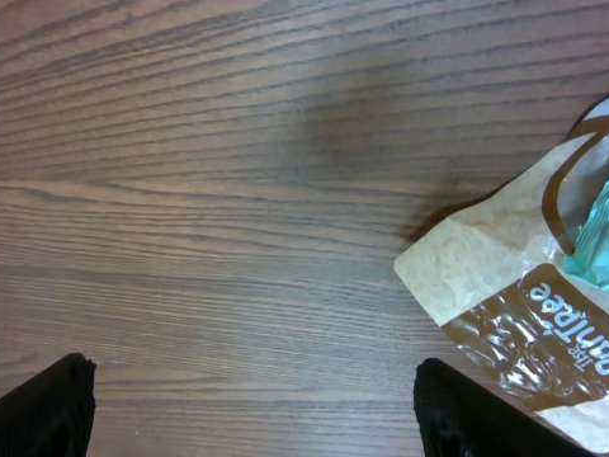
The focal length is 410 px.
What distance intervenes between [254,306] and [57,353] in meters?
0.198

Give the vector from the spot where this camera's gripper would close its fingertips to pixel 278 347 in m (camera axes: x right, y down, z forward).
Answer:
(-0.010, 0.054, 0.212)

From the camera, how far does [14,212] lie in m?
0.294

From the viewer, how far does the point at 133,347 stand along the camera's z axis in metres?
0.329

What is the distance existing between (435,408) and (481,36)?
19.3cm

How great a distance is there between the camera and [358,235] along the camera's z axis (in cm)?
26.3

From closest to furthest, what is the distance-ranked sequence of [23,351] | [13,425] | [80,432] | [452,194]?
[13,425] < [80,432] < [452,194] < [23,351]

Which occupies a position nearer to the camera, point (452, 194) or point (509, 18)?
point (509, 18)

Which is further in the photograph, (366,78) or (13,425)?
(366,78)

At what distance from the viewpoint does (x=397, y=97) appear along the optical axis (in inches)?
9.01

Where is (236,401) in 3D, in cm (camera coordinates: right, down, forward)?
(-5.6, 14.3, 33.5)

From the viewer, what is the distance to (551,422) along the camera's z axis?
23.4 cm

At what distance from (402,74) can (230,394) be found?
0.879 feet

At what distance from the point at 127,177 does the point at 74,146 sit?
43 millimetres

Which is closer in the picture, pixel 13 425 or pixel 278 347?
pixel 13 425

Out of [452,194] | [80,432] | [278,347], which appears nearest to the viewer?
[80,432]

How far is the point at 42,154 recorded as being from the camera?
0.272 meters

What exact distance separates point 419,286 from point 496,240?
0.047 m

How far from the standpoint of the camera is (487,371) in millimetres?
233

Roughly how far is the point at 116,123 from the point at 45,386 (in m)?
0.221

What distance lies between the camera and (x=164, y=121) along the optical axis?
0.824 ft

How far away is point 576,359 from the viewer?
0.214 metres

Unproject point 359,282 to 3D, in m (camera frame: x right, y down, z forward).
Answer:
(0.035, 0.035, 0.276)

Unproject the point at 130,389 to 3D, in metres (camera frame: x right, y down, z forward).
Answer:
(-0.154, 0.142, 0.349)

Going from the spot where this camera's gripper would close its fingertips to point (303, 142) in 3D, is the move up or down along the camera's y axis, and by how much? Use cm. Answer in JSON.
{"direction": "up", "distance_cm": 8.5}

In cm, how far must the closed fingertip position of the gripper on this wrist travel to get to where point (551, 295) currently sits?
17.4

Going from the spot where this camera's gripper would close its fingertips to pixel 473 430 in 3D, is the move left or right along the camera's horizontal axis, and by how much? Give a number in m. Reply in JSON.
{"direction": "right", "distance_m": 0.038}
